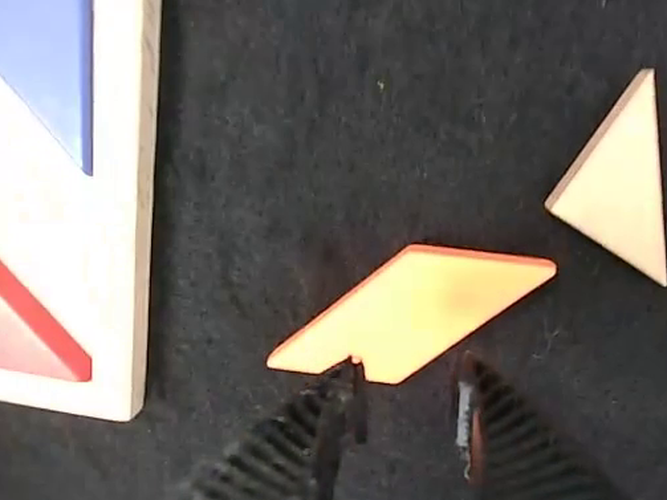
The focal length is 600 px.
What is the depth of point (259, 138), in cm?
14.1
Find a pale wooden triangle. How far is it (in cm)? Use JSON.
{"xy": [622, 187], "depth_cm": 13.5}
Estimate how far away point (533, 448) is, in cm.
10.2
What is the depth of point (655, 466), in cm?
17.2
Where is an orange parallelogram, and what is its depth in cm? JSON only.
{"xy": [414, 312], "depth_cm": 14.5}
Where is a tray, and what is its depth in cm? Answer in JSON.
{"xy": [123, 203], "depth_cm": 14.0}
